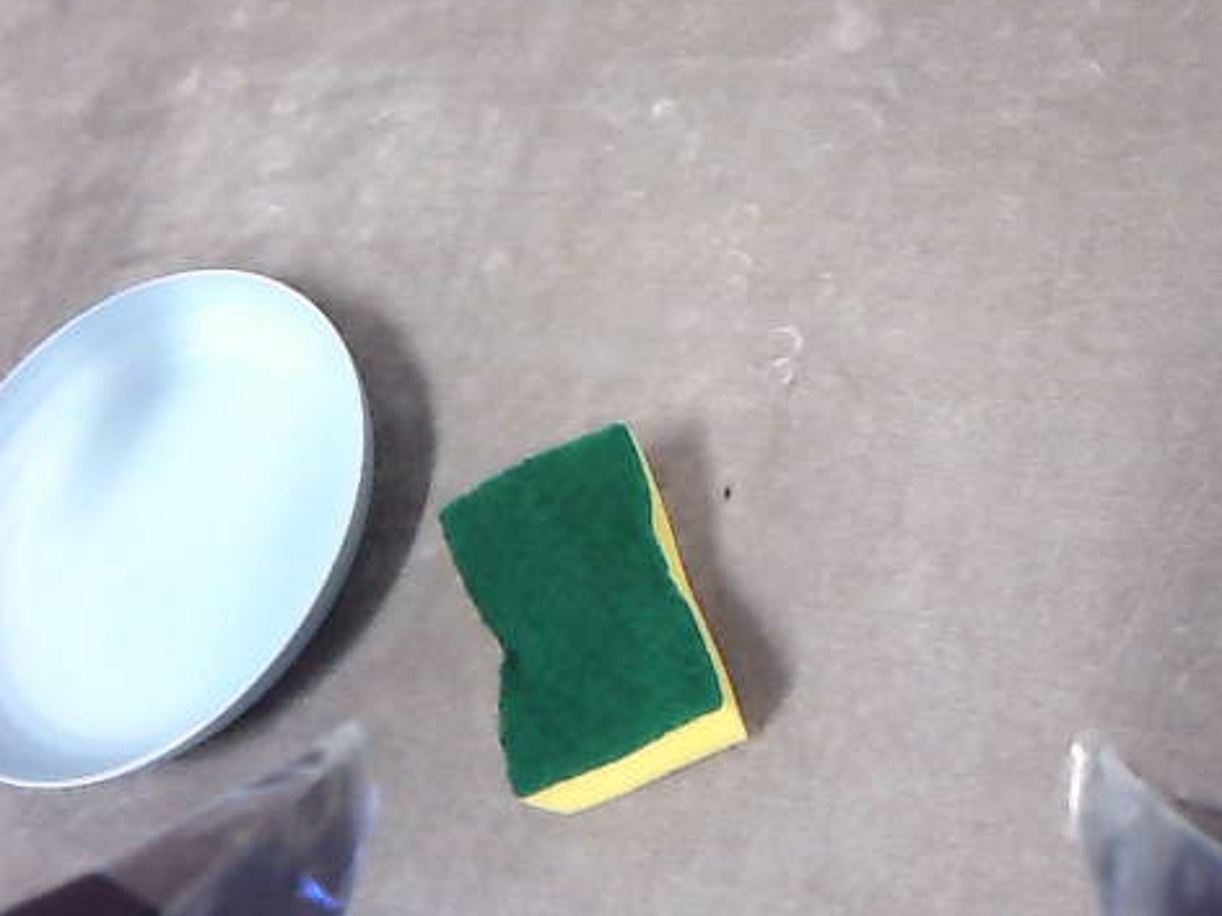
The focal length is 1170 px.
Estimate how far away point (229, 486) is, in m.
0.437
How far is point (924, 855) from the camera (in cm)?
31.5
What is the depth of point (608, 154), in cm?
44.7
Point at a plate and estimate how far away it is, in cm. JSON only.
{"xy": [138, 530], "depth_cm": 44.2}
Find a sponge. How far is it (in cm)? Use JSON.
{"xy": [616, 694], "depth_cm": 32.3}
